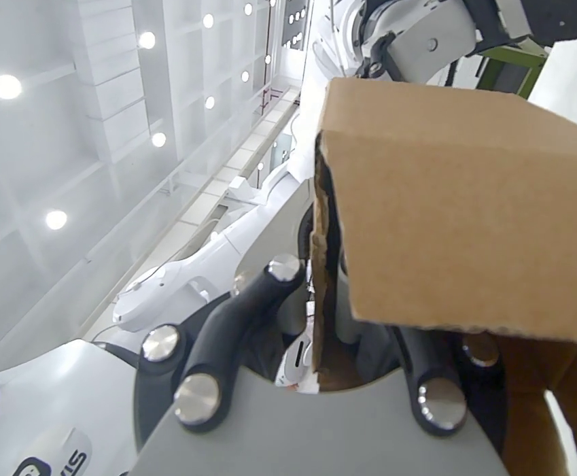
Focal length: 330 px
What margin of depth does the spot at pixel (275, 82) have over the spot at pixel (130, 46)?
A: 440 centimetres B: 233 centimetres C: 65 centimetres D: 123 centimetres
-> B
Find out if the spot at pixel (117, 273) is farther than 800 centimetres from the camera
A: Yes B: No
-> B
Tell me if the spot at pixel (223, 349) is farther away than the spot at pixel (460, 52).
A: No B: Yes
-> A
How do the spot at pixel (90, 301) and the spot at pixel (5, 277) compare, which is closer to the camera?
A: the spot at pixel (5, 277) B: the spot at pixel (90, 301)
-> A
